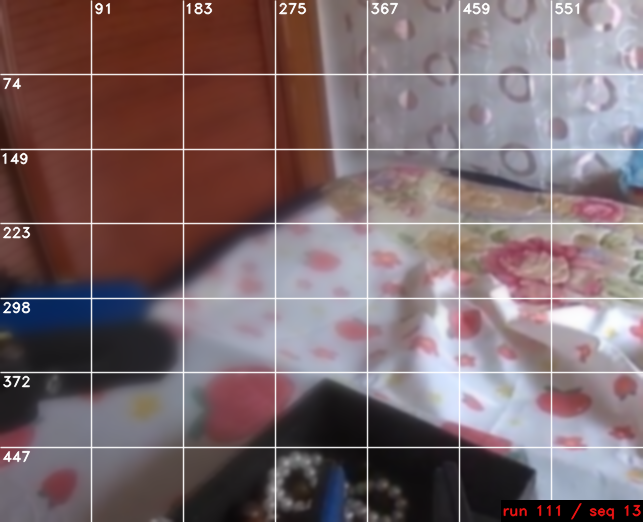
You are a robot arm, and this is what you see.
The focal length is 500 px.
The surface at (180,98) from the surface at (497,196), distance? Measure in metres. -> 0.83m
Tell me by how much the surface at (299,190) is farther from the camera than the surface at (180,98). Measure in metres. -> 0.39m
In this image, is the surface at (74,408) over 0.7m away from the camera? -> Nope
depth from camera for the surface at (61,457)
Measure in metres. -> 0.32m
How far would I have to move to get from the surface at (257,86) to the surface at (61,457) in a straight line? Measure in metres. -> 1.10m
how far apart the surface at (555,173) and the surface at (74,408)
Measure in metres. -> 1.93m
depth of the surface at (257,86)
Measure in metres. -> 1.25m
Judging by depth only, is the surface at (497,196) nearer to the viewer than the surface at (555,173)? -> Yep
